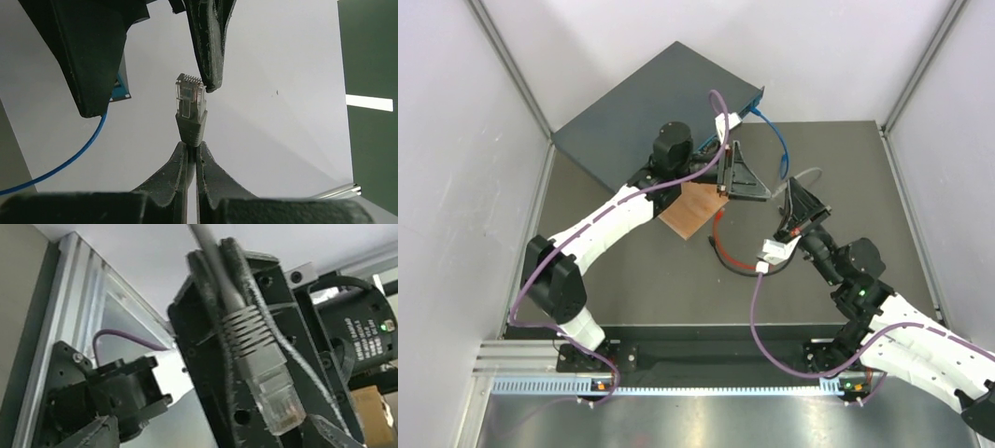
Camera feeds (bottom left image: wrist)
side-to-side offset of the plug at (275, 388) from fingertips
Tell me briefly.
2.1 centimeters right or so.

What is the distance between the camera and the plug at (275, 388)? Tell me briefly.
Estimated at 14.5 centimeters.

